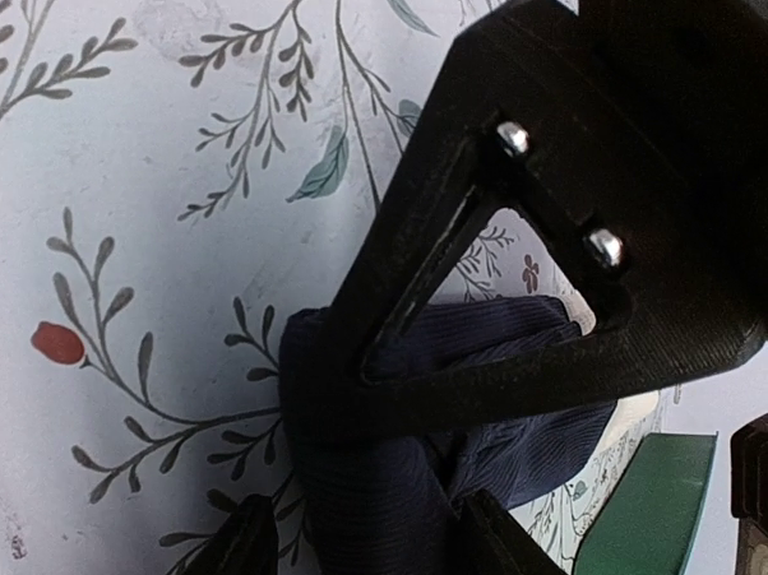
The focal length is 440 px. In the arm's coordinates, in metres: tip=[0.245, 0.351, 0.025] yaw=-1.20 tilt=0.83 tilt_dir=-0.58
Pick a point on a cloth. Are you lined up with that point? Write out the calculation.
Cloth: at (383, 497)
Spot straight below the gripper: (367, 512)
Error right in the picture: about -0.005 m, ignoring height (the point only appears right of the landing spot because of the viewpoint)
Error up in the picture: about 0.009 m
Picture right, in the arm's axes = (cos(yaw), sin(yaw)) = (cos(-1.20), sin(-1.20)) = (0.362, -0.932)
Picture up, in the arm's axes = (-sin(yaw), cos(yaw)) = (0.932, 0.362)
Move = error right * picture right + error up * picture up = -0.005 * (0.362, -0.932) + 0.009 * (0.932, 0.362) = (0.007, 0.008) m
Goal = tip + move = (0.245, 0.351) + (0.007, 0.008) = (0.252, 0.359) m
Distance to move = sqrt(0.007^2 + 0.008^2) = 0.011 m
Lined up (within 0.02 m)? 0.011 < 0.02, so yes
